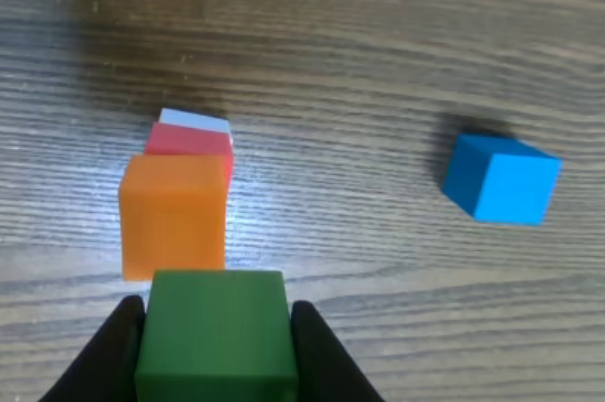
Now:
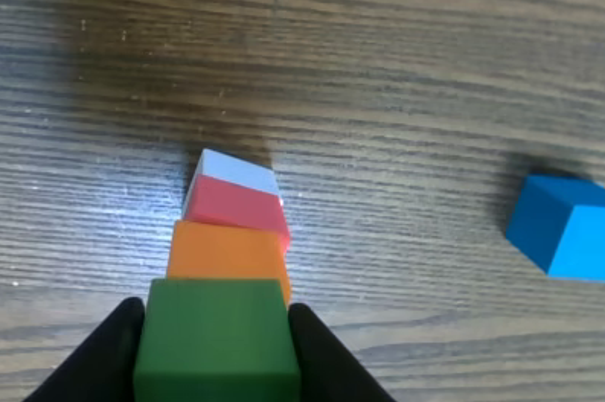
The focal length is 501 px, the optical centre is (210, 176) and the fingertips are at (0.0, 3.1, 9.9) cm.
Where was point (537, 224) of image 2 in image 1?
[467, 176]
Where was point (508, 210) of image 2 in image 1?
[444, 167]
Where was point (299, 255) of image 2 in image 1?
[257, 210]
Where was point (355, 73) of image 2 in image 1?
[302, 41]
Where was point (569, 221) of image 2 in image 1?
[489, 171]
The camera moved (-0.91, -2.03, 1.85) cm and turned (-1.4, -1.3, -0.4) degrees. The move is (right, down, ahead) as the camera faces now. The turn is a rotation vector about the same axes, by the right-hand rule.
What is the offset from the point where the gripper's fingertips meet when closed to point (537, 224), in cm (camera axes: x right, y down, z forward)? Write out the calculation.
Match in image 1: (467, 176)
Lens distortion: small
Corrected for the turn = (467, 176) rotated by (1.4, 1.3, 0.4) degrees = (482, 166)
Parallax in y = 166 - 224 = -58 px
Pixels from centre = 166 - 176 = -10 px
Depth = (focal length · move down - pixels from centre · move ahead) / parallax = (501 · (-2.03) - (-10) · 1.85) / (-58) = (-1017.03 - (-18.5)) / (-58) = -998.53 / (-58) = 17.2 cm
Right of the camera = (x - centre x) · depth / focal length = (537 - 210) · 17.2 / 501 = 11.2 cm
Down from the camera = (y - centre y) · depth / focal length = (224 - 176) · 17.2 / 501 = 1.6 cm
Offset = (right, down, depth) - fingertips = (11.2, 1.6, 17.2) - (0.0, 3.1, 9.9) = (11.2, -1.5, 7.3) cm
If I closed now, would that point be between the fingertips? no
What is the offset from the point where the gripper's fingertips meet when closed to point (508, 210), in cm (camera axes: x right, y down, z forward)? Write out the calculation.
Match in image 1: (444, 167)
Lens distortion: small
Corrected for the turn = (444, 167) rotated by (1.4, 1.3, 0.4) degrees = (458, 156)
Parallax in y = 156 - 210 = -54 px
Pixels from centre = 156 - 176 = -20 px
Depth = (focal length · move down - pixels from centre · move ahead) / parallax = (501 · (-2.03) - (-20) · 1.85) / (-54) = (-1017.03 - (-37)) / (-54) = -980.03 / (-54) = 18.1 cm
Right of the camera = (x - centre x) · depth / focal length = (508 - 210) · 18.1 / 501 = 10.8 cm
Down from the camera = (y - centre y) · depth / focal length = (210 - 176) · 18.1 / 501 = 1.2 cm
Offset = (right, down, depth) - fingertips = (10.8, 1.2, 18.1) - (0.0, 3.1, 9.9) = (10.8, -1.9, 8.2) cm
If I closed now, would that point be between the fingertips? no
